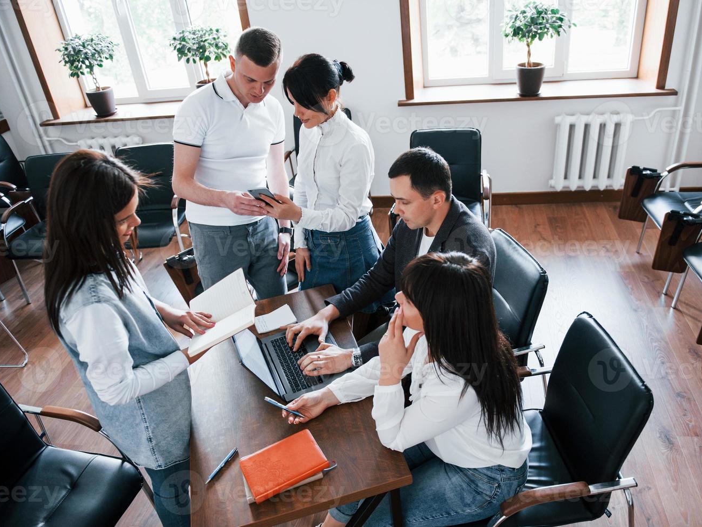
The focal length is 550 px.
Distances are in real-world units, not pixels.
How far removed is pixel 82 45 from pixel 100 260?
145 inches

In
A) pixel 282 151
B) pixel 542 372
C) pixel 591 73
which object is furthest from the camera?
pixel 591 73

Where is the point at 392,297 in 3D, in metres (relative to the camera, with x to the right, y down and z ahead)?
(0.18, 0.15, 2.43)

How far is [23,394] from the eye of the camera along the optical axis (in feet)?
10.3

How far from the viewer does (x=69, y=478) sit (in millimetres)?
1903

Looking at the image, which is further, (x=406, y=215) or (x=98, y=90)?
(x=98, y=90)

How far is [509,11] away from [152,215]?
292cm

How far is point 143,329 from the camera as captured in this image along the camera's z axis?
5.09ft

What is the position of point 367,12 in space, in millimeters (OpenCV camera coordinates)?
(123, -1904, 4147)

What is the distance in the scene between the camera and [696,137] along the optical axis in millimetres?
4154

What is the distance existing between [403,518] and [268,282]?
51.5 inches

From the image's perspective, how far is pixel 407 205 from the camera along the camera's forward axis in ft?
6.71

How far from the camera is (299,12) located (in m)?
4.21

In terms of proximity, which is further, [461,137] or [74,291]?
[461,137]

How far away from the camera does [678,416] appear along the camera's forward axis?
252 cm

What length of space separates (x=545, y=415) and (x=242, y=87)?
66.8 inches

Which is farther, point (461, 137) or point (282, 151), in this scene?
point (461, 137)

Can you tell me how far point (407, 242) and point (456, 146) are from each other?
4.99 ft

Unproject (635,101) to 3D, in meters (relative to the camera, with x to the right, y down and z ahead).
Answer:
(2.17, -1.23, 4.11)

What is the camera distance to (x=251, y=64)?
2.11 m

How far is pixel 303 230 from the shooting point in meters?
2.47

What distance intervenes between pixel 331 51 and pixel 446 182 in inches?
107

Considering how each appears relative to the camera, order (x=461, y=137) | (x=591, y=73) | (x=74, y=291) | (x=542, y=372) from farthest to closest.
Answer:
(x=591, y=73) → (x=461, y=137) → (x=542, y=372) → (x=74, y=291)
